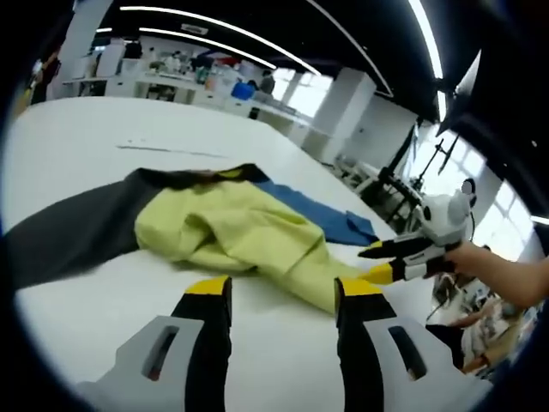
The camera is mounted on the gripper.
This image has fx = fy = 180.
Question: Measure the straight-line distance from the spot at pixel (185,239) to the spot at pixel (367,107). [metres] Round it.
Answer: That's roughly 5.05 metres.

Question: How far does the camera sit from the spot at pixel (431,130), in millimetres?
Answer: I'd estimate 2917 millimetres.

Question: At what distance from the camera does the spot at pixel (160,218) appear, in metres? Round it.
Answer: About 0.19 metres from the camera.

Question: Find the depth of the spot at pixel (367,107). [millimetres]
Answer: About 3906 millimetres.

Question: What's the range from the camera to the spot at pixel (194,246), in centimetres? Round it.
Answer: Estimated at 17 centimetres.

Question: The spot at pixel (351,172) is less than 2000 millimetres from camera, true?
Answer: no

